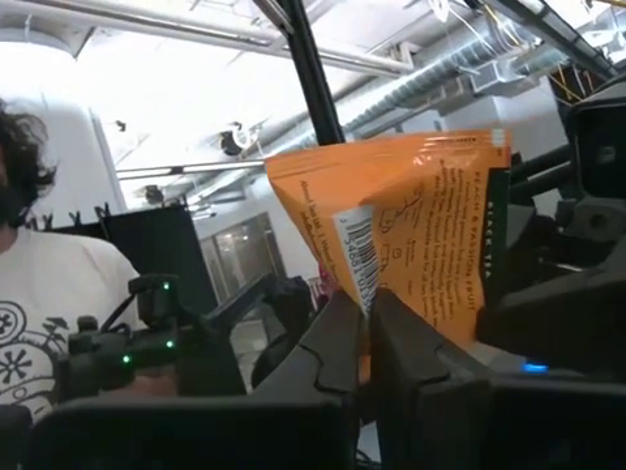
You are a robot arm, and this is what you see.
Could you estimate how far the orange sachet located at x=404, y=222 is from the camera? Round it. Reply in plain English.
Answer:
Measured from the camera, the orange sachet located at x=404, y=222 is 11 centimetres away.
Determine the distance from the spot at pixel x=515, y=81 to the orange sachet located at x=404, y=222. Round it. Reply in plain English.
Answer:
The segment joining the spot at pixel x=515, y=81 and the orange sachet located at x=404, y=222 has a length of 514 centimetres.
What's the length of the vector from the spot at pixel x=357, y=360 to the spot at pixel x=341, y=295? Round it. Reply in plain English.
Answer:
Measured in 3D, the distance from the spot at pixel x=357, y=360 to the spot at pixel x=341, y=295 is 3 centimetres.
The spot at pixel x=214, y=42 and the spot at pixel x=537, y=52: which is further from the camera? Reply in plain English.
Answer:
For the spot at pixel x=214, y=42 versus the spot at pixel x=537, y=52, the deeper object is the spot at pixel x=537, y=52.
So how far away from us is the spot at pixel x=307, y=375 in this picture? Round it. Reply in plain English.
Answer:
Along the camera's viewing axis, the spot at pixel x=307, y=375 is 6 centimetres out.
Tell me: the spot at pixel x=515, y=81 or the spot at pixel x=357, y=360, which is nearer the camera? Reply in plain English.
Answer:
Of the two, the spot at pixel x=515, y=81 and the spot at pixel x=357, y=360, the one nearest the camera is the spot at pixel x=357, y=360.
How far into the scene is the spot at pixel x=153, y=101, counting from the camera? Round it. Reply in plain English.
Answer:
The spot at pixel x=153, y=101 sits 391 centimetres from the camera.
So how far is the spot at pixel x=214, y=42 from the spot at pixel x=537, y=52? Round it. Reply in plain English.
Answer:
The spot at pixel x=214, y=42 and the spot at pixel x=537, y=52 are 319 centimetres apart.
